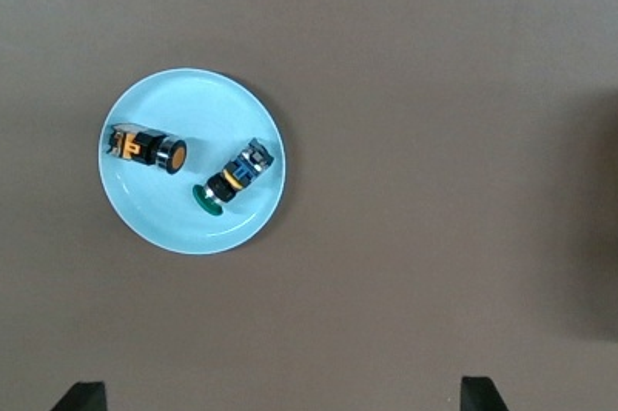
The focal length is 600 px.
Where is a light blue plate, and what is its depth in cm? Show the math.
Location: (199, 105)
Opposite edges: (99, 161), (284, 161)
Apparent span = 284 - 99 = 185 px
Real span ≈ 18.5 cm
Distance from the camera = focal length × real span / apparent span = 600 × 18.5 / 185 = 60.0 cm
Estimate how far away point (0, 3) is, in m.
0.581
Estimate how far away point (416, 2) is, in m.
0.550
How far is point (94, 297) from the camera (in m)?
0.640
